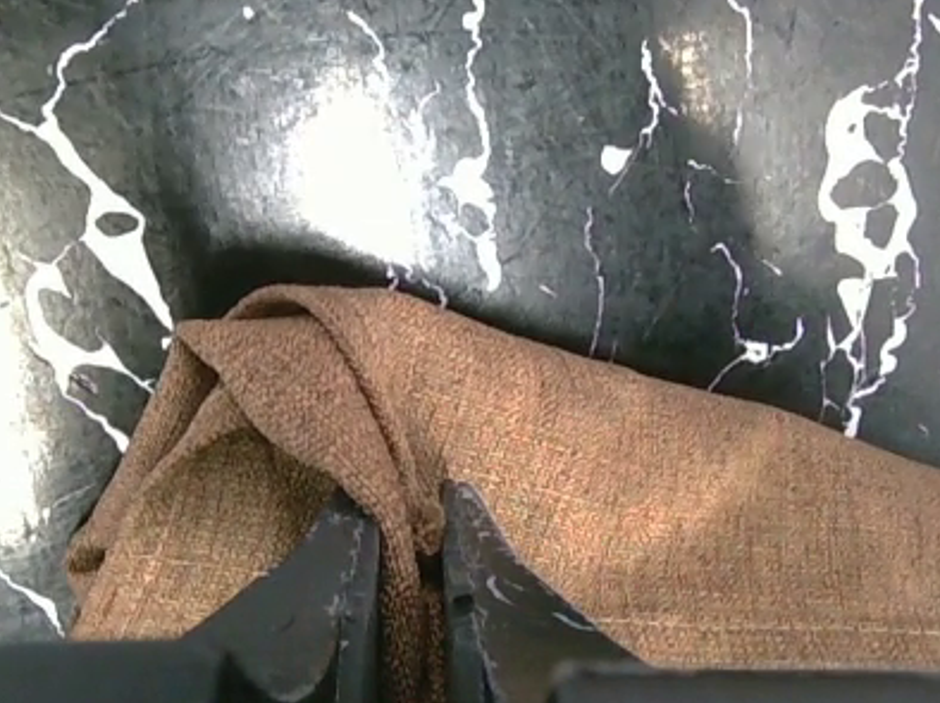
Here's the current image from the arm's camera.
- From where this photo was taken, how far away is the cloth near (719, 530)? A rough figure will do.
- 18 cm
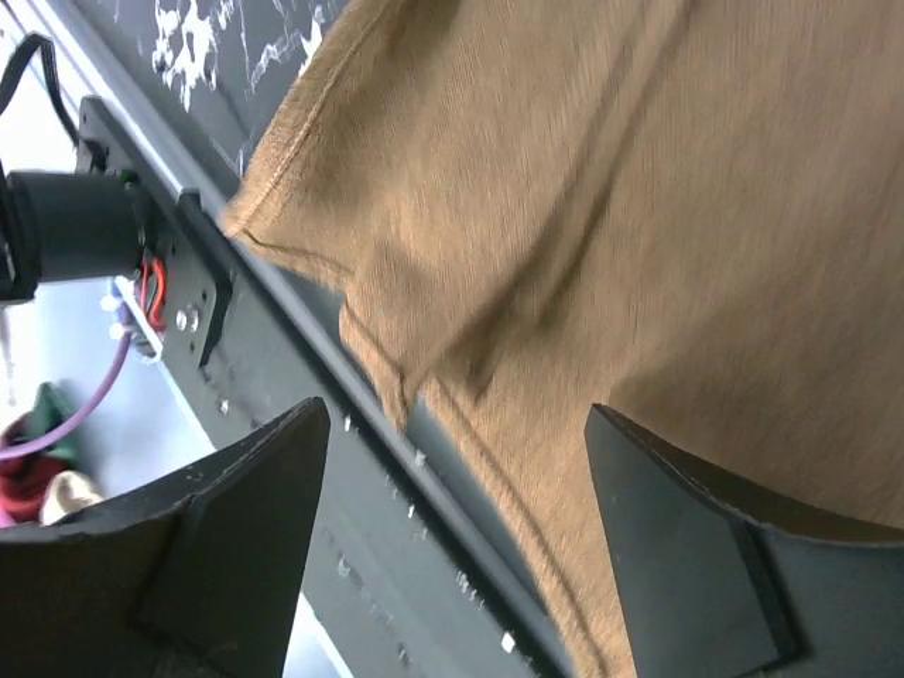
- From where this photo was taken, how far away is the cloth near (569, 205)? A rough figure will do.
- 16 cm
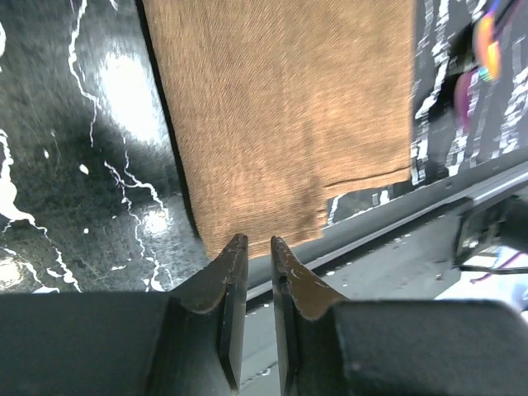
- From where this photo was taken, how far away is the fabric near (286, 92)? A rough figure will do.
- 17 cm
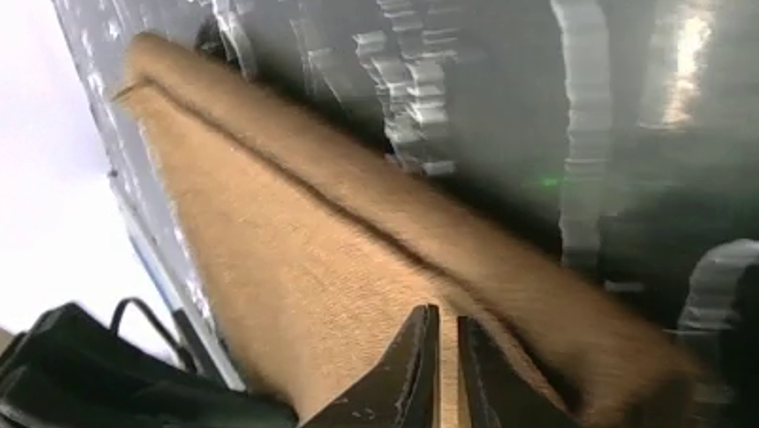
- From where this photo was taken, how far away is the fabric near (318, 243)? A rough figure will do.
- 19 cm
